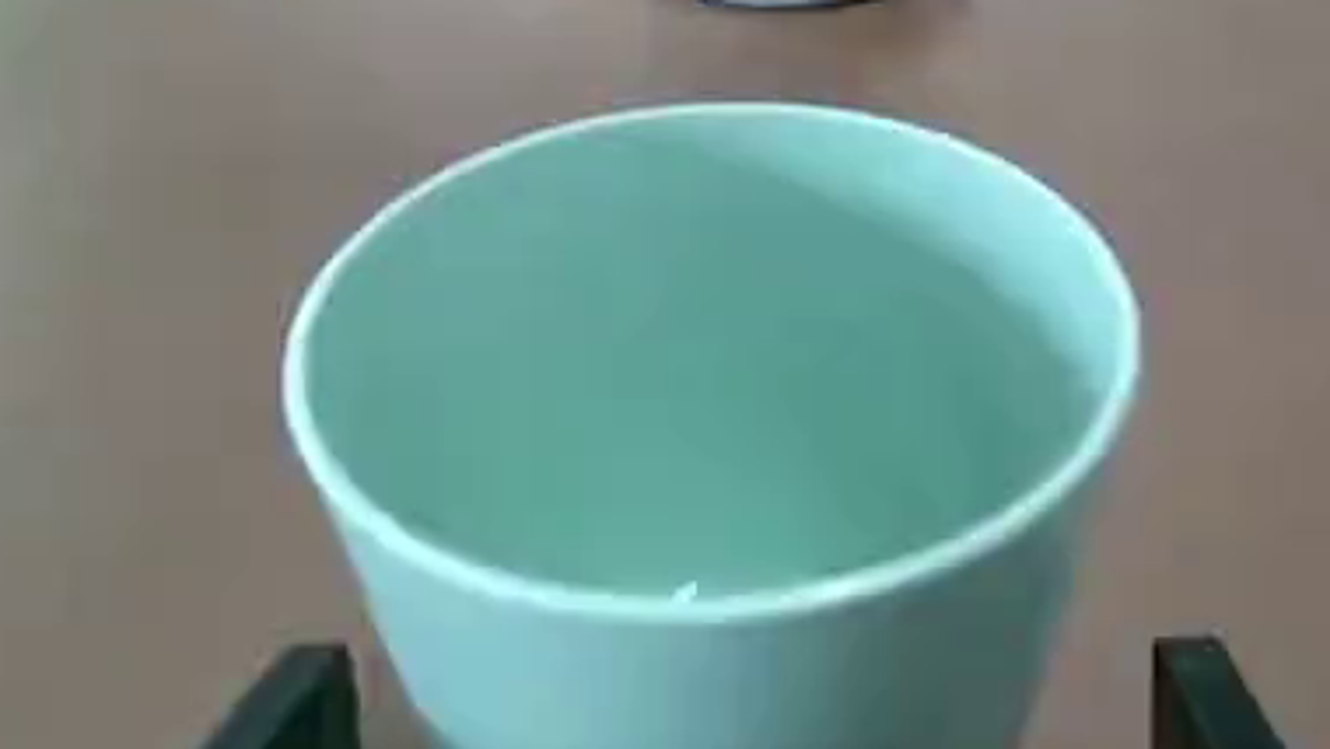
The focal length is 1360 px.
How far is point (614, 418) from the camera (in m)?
0.166
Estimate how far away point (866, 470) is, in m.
0.169
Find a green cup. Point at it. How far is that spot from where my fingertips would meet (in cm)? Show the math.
Where the fingertips would meet: at (766, 655), depth ≈ 15.6 cm
Green cup: at (712, 523), depth ≈ 17.6 cm
Ahead = object depth - fingertip depth = 17.6 - 15.6 = 2.0 cm
Right of the fingertips ≈ -0.8 cm
Down from the fingertips ≈ -1.0 cm
Distance = √(ahead² + right² + down²) = √(2.0² + (-0.8)² + (-1.0)²) = 2.4 cm
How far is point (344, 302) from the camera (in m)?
0.131
